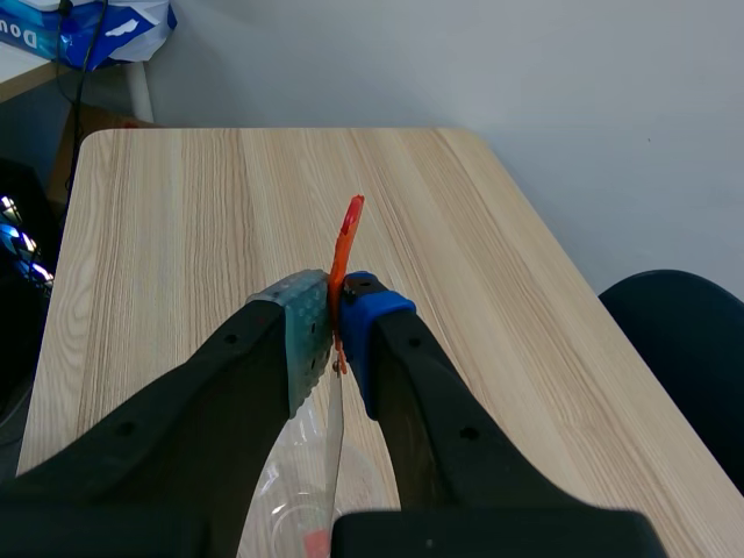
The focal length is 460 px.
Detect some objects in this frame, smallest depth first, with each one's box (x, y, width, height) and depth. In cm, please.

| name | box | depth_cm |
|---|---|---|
| clear plastic cup | [239, 399, 146, 159] | 34.5 |
| dark blue chair | [600, 270, 144, 224] | 49.7 |
| blue plastic package | [0, 0, 177, 71] | 67.1 |
| cardboard box | [46, 105, 113, 110] | 90.1 |

